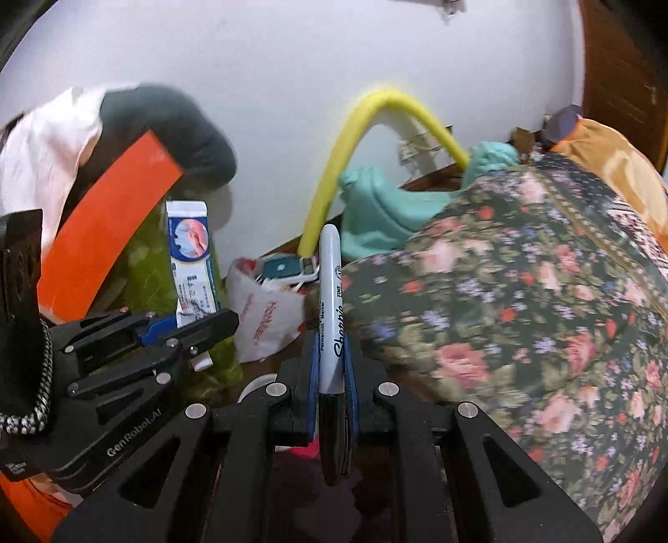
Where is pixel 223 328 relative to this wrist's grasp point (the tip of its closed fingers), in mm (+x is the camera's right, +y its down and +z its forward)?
(-62, -6, 15)

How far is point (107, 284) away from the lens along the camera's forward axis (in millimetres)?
267

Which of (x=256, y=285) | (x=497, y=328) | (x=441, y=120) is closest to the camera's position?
(x=497, y=328)

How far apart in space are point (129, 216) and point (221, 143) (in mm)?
346

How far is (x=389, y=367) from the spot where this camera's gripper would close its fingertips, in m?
0.15

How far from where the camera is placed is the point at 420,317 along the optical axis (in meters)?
0.26

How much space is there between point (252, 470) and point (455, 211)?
16.25 inches

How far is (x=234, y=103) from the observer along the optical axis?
565mm

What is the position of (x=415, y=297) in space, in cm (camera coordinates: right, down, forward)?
(10.2, 2.4, 28.1)

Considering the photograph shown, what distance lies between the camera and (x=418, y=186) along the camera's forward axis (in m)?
1.07

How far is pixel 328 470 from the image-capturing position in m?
0.10

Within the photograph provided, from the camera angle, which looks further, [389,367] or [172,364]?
[389,367]

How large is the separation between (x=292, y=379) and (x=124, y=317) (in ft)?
0.42

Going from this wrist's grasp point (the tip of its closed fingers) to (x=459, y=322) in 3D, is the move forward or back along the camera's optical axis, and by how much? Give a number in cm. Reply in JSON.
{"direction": "forward", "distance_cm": 11.9}

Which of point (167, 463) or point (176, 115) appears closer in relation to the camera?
point (167, 463)

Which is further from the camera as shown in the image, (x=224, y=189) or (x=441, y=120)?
(x=441, y=120)

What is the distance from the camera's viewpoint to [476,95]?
0.83 meters

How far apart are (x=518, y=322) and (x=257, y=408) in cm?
28.3

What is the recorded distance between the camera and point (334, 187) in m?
0.85

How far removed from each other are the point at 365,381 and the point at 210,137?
0.59 m

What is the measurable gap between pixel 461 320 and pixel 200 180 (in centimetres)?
63.6

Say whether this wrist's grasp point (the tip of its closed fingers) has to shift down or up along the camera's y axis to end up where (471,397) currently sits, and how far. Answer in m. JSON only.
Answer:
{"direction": "down", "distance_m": 0.071}

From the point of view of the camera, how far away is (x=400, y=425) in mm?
61

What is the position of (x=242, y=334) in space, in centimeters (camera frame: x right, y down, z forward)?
(-25.2, 17.6, 73.8)

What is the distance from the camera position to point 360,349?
4.05 inches

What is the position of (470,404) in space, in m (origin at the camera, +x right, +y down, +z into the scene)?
(0.046, 0.041, 0.066)

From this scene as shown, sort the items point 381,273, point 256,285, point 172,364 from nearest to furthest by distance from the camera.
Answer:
point 172,364, point 381,273, point 256,285
